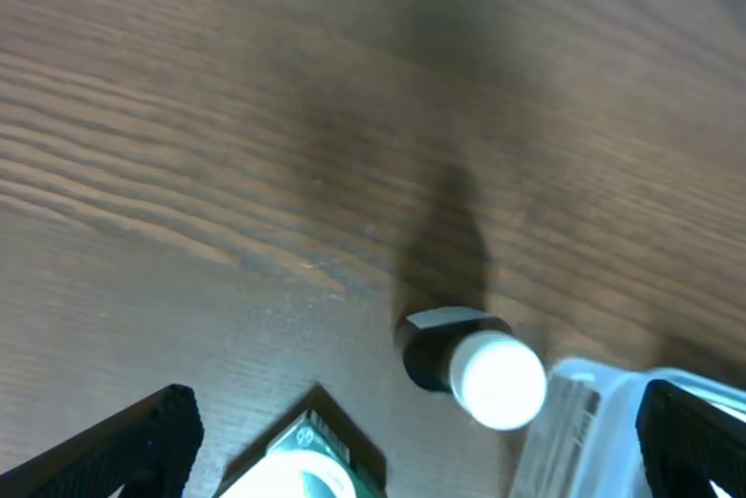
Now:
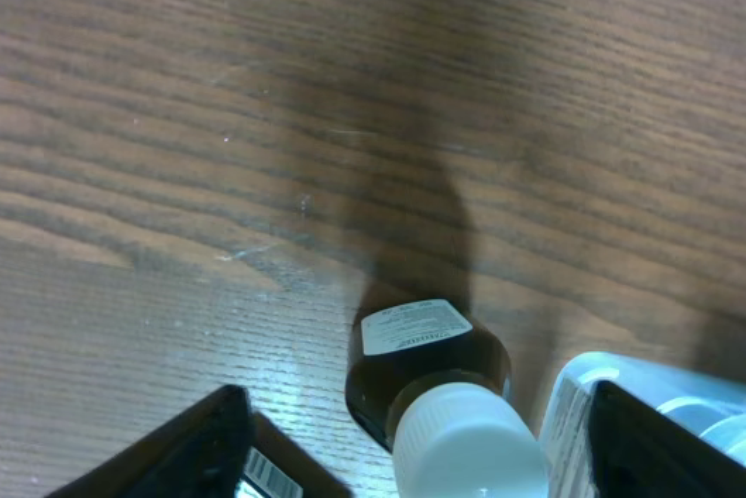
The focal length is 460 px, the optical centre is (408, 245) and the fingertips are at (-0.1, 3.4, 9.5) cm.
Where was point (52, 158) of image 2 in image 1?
[195, 185]
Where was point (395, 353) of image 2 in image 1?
[440, 326]
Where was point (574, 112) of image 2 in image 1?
[565, 180]
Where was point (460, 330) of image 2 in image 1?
[483, 316]
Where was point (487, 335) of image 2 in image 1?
[501, 321]
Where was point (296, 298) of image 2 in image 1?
[358, 300]
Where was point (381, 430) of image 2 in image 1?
[431, 372]
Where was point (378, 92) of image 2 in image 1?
[427, 155]
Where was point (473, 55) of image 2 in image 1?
[493, 134]
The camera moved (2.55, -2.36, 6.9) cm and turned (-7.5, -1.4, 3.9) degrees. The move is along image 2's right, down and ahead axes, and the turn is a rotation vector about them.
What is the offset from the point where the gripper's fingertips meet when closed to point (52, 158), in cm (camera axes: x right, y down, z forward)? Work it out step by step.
Match in image 1: (195, 185)
Lens distortion: small
Without the rotation = (195, 185) rotated by (7.5, 1.4, -3.9) degrees = (198, 138)
Parallax in x = 198 - 52 = 146 px
Pixels from centre = 198 - 408 = -210 px
Depth = (focal length * move right - pixels from centre * move ahead) / parallax = (460 * 2.55 - (-210) * 6.9) / 146 = (1173 - (-1449)) / 146 = 2622 / 146 = 18.0 cm
Right of the camera = (x - centre x) * depth / focal length = (52 - 408) * 18.0 / 460 = -13.9 cm
Down from the camera = (y - centre y) * depth / focal length = (158 - 245) * 18.0 / 460 = -3.4 cm
From the fingertips = (right, down, depth) - fingertips = (-13.9, -3.4, 18.0) - (-0.1, 3.4, 9.5) = (-13.8, -6.8, 8.5) cm
If I closed now, would that point be between the fingertips? no
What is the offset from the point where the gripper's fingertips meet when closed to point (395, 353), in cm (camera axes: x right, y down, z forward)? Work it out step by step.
Match in image 1: (440, 326)
Lens distortion: small
Without the rotation = (440, 326) rotated by (7.5, 1.4, -3.9) degrees = (454, 262)
Parallax in y = 262 - 353 = -91 px
Pixels from centre = 262 - 245 = 17 px
Depth = (focal length * move down - pixels from centre * move ahead) / parallax = (460 * (-2.36) - 17 * 6.9) / (-91) = (-1085.6 - 117.3) / (-91) = -1202.9 / (-91) = 13.2 cm
Right of the camera = (x - centre x) * depth / focal length = (395 - 408) * 13.2 / 460 = -0.4 cm
Down from the camera = (y - centre y) * depth / focal length = (353 - 245) * 13.2 / 460 = 3.1 cm
From the fingertips = (right, down, depth) - fingertips = (-0.4, 3.1, 13.2) - (-0.1, 3.4, 9.5) = (-0.3, -0.3, 3.7) cm
If I closed now, would that point be between the fingertips? no
